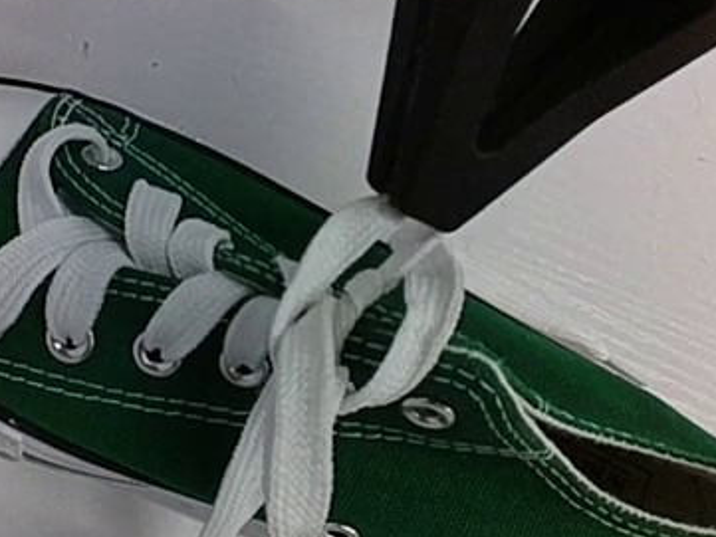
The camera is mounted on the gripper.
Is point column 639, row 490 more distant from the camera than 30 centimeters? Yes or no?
no
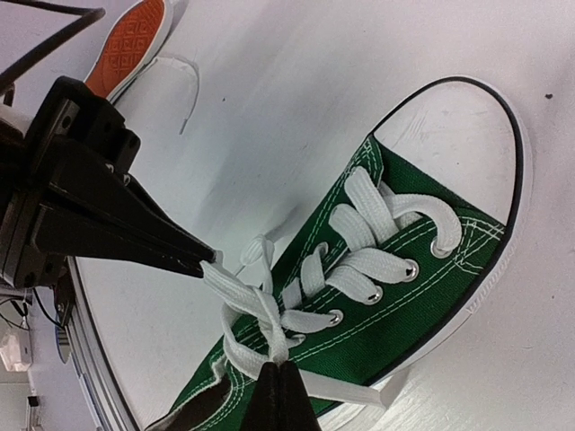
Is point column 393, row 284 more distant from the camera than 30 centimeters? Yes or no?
no
